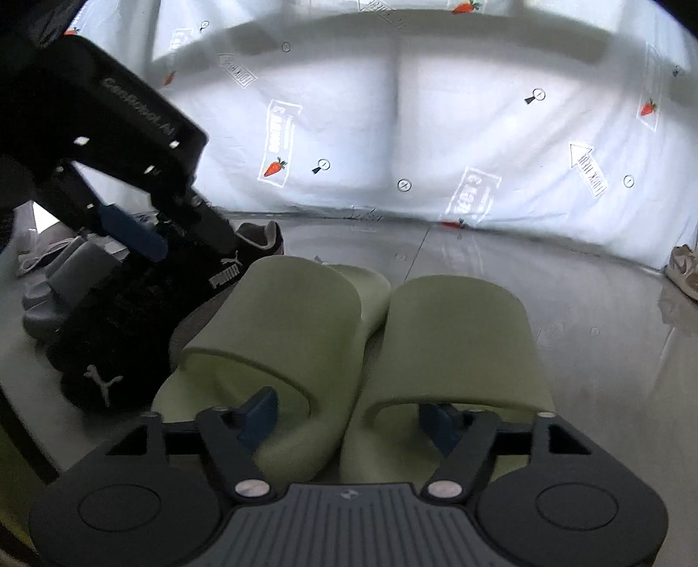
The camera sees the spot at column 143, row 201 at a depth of 87 centimeters.
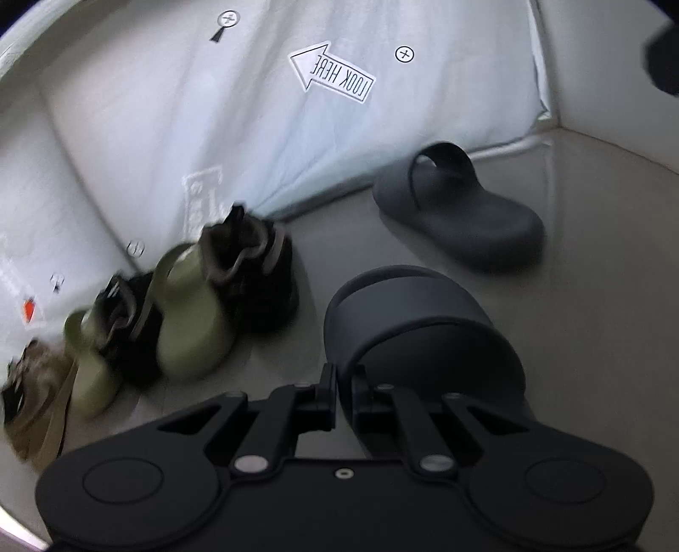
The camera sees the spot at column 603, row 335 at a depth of 17 centimeters.
